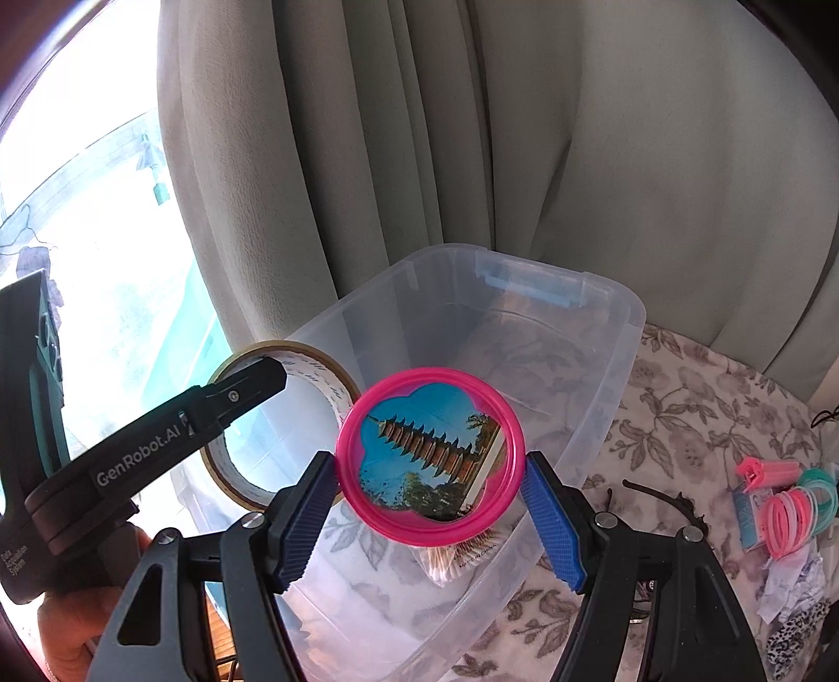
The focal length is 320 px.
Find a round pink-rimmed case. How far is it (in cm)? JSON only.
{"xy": [412, 529], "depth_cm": 10.2}
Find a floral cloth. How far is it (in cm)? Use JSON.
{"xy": [695, 411], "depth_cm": 28.3}
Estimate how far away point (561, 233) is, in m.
0.390
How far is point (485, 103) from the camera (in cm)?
30.9
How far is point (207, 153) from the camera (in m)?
0.135
